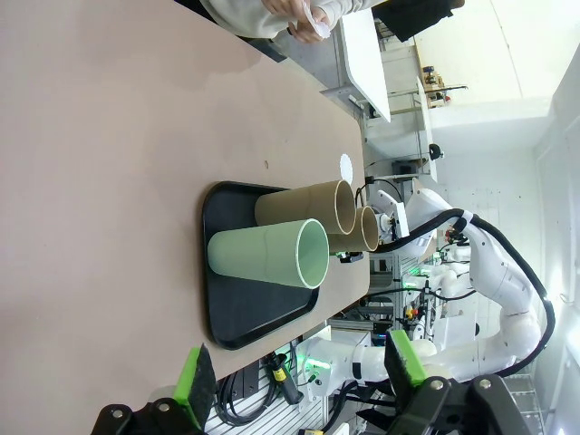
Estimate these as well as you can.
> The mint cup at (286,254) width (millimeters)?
Around 70 millimeters, I'd say.
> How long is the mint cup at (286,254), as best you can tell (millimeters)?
Around 169 millimeters long.
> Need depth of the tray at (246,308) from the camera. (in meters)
Maybe 0.533 meters.
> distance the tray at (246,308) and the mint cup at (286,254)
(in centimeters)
About 20.2 centimeters apart.
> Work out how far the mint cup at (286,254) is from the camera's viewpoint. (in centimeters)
The mint cup at (286,254) sits about 37.7 centimeters away.
